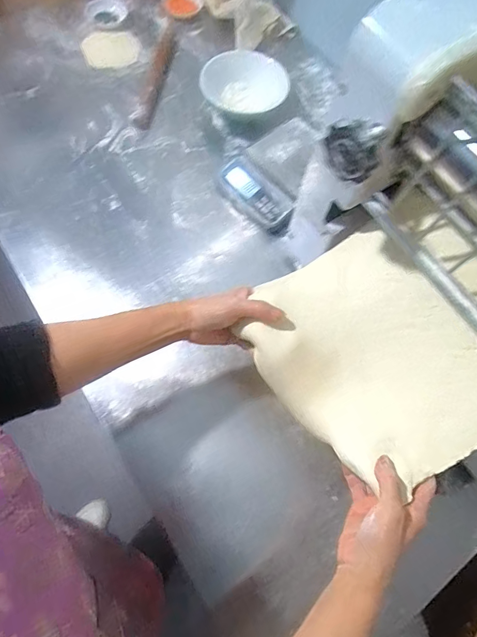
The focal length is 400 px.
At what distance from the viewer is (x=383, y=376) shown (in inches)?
19.95

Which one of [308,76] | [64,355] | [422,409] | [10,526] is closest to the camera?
[10,526]

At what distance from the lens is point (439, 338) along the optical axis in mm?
493

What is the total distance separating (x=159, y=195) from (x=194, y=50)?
0.464 m

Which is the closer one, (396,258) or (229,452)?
(396,258)

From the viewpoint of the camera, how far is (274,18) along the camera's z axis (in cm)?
101.1

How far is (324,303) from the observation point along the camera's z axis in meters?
0.528

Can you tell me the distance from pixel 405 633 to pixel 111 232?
33.62 inches

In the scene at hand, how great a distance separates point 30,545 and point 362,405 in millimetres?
376

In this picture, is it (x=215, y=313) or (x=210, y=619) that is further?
(x=210, y=619)

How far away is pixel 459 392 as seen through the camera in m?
0.477

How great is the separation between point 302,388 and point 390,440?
118mm

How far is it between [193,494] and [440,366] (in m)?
0.377

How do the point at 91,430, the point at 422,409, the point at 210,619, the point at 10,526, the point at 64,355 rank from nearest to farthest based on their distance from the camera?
1. the point at 10,526
2. the point at 64,355
3. the point at 422,409
4. the point at 91,430
5. the point at 210,619

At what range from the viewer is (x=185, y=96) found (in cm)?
89.8

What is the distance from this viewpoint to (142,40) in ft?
3.345

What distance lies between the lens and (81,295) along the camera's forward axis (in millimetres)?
683

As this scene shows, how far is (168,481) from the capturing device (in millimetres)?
591

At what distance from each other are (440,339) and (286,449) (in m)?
0.270

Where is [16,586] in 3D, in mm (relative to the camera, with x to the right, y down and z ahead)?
(-125, 151, 234)

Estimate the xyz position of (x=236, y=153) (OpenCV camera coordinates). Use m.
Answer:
(-0.004, -0.340, 0.826)

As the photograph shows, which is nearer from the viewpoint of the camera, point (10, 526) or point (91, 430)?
point (10, 526)

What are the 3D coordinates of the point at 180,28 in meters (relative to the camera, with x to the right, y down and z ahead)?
(-0.148, -0.736, 1.014)
